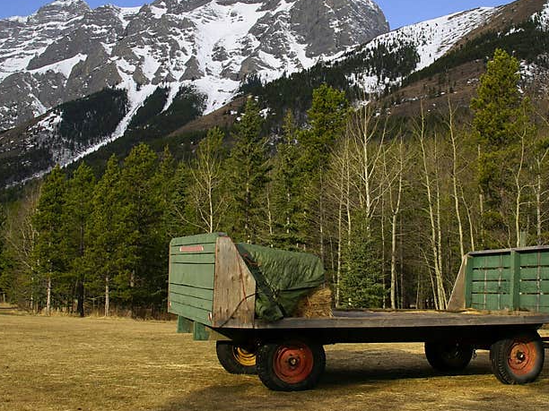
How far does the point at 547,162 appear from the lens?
109 feet

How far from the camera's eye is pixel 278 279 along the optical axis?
29.6 feet

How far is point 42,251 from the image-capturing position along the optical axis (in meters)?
49.5

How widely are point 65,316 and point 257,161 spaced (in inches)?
669

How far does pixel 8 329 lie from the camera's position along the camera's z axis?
74.7 ft

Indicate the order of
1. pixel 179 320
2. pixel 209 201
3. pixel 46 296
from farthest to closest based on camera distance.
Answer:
pixel 46 296, pixel 209 201, pixel 179 320

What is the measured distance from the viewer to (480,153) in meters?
35.2

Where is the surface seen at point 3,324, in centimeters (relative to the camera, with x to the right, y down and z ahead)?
(-1046, 461, 2565)

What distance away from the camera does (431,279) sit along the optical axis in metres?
46.3

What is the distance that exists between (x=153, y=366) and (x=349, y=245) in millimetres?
22938

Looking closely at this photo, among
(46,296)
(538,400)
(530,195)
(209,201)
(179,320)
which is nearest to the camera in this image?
(538,400)

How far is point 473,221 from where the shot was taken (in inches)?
1680

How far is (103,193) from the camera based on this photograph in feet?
165

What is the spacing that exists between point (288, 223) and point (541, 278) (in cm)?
2779

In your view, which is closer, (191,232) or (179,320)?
(179,320)

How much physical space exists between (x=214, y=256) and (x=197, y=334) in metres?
1.66

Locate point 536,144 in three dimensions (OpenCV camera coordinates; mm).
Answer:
(13395, -3117, 32381)

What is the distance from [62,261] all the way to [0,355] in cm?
3865

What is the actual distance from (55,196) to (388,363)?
4306 centimetres

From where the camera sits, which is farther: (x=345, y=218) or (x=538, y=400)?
(x=345, y=218)

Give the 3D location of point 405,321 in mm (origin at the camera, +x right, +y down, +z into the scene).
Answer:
(1873, 1674, 9196)

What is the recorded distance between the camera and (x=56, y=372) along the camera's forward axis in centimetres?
1136

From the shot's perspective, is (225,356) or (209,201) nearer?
(225,356)
